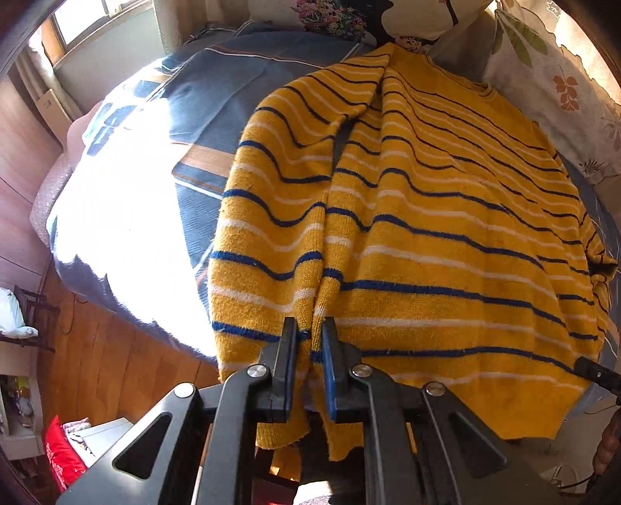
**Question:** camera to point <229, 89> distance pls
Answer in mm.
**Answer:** About 231 mm

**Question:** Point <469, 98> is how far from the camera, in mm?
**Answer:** About 240 mm

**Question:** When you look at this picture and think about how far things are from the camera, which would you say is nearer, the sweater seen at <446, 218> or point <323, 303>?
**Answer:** Point <323, 303>

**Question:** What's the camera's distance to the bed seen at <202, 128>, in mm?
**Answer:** About 210 mm

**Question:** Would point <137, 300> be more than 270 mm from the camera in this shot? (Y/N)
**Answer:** N

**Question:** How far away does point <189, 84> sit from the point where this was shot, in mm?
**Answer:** About 240 mm

